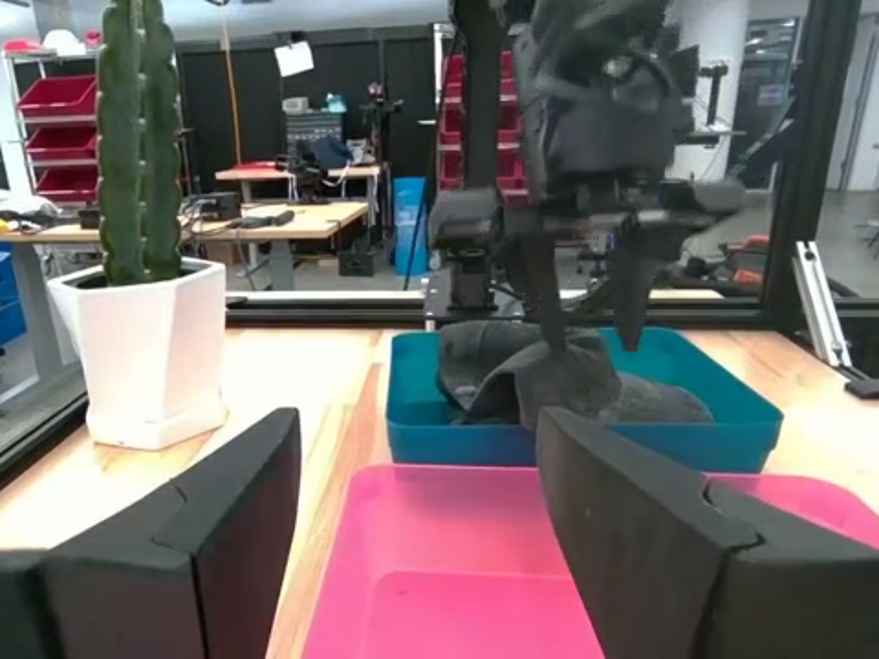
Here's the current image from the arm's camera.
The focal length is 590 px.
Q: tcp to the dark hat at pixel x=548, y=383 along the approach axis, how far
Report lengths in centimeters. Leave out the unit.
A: 24.0
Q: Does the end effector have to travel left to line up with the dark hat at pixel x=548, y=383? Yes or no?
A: No.
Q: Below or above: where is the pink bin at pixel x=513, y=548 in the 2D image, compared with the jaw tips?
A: Below.
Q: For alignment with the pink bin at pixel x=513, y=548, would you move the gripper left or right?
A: right
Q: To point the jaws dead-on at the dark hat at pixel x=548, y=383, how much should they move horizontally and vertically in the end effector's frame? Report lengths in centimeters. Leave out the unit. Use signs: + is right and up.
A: 10.0, -9.9
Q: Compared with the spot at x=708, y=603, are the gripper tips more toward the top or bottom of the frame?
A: Top.
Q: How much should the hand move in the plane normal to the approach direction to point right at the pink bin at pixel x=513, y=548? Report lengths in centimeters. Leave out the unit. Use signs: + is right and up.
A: 7.4, -18.1
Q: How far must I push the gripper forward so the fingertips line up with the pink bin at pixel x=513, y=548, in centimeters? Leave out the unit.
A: 18.8
